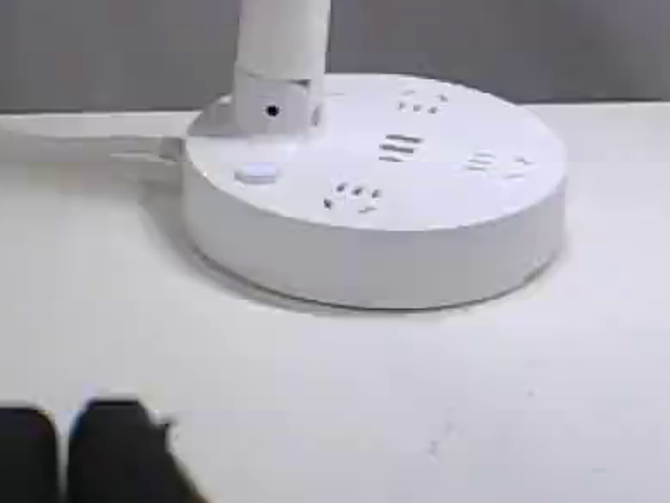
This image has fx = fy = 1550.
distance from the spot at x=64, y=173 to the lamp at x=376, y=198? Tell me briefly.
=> Roughly 0.149 meters.
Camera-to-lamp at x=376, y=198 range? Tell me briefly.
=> I'd estimate 0.571 meters.
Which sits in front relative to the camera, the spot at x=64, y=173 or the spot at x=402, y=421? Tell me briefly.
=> Closer: the spot at x=402, y=421
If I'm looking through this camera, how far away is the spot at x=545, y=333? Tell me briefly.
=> Looks like 0.558 meters.
